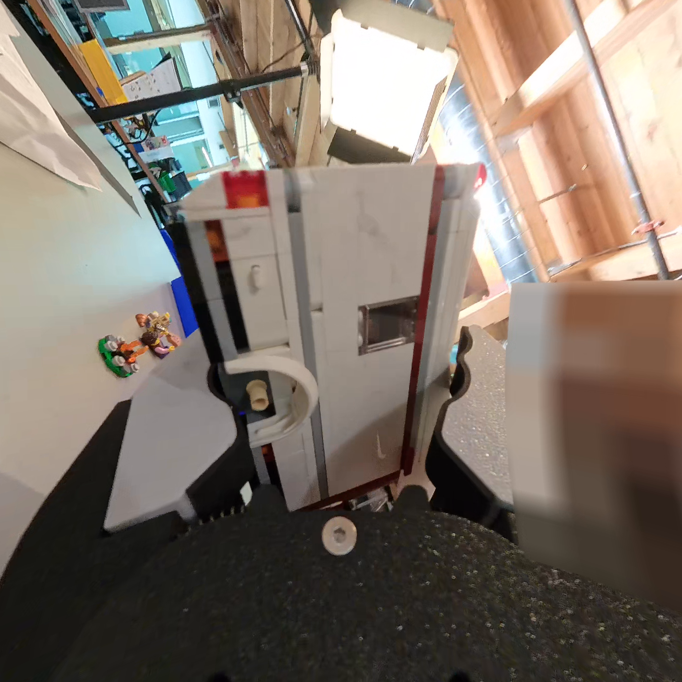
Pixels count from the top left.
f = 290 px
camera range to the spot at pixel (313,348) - 3.2in
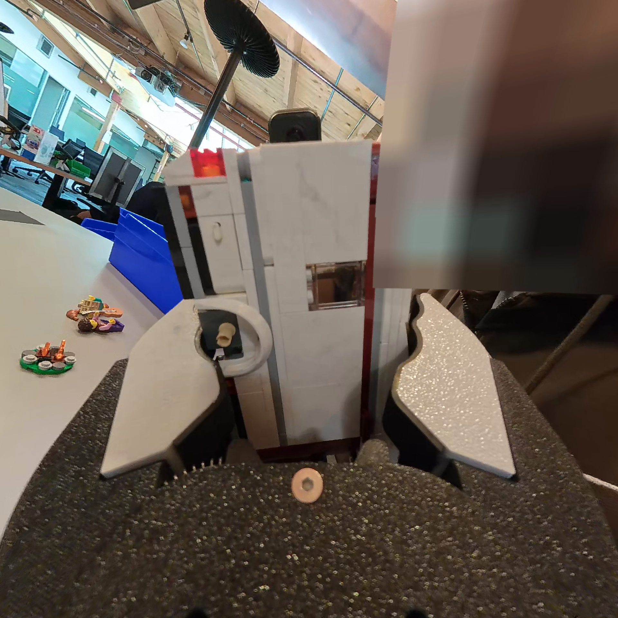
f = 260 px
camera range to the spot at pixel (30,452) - 5.9in
